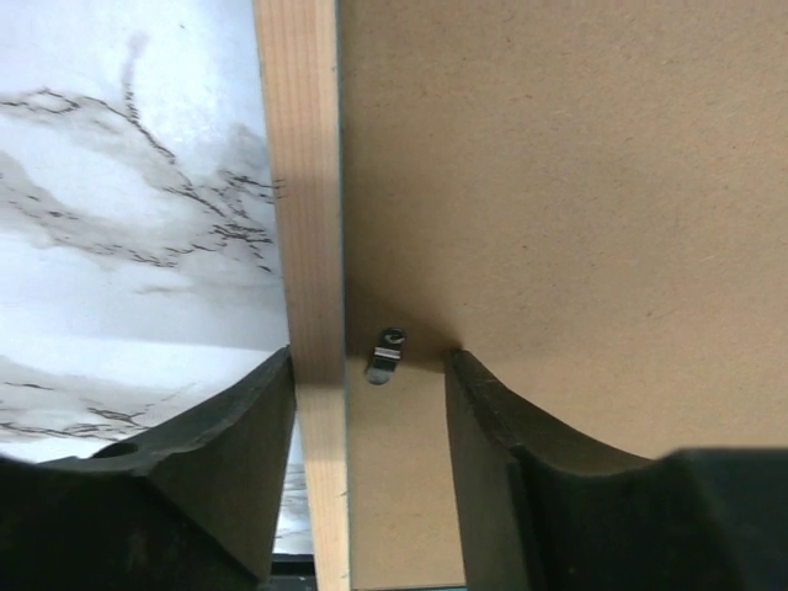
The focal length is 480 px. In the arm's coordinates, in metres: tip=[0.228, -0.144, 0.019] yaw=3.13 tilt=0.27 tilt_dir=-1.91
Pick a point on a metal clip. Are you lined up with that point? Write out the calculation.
Metal clip: at (387, 356)
Going straight down, the gripper lands at: (376, 362)
Offset right in the image ≈ 0.004 m
Offset up in the image ≈ 0.002 m
Image right, in the arm's axes = (cos(yaw), sin(yaw)) = (cos(3.13), sin(3.13)) = (-1.000, 0.012)
Image up, in the arm's axes = (-sin(yaw), cos(yaw)) = (-0.012, -1.000)
Move = offset right × image right + offset up × image up = 0.004 × (-1.000, 0.012) + 0.002 × (-0.012, -1.000) = (-0.004, -0.002) m
New position = tip + move = (0.228, -0.144) + (-0.004, -0.002) = (0.224, -0.146) m
Distance to move = √((-0.004)² + (-0.002)²) = 0.004 m
Lined up (within 0.02 m)? 0.004 < 0.02, so yes
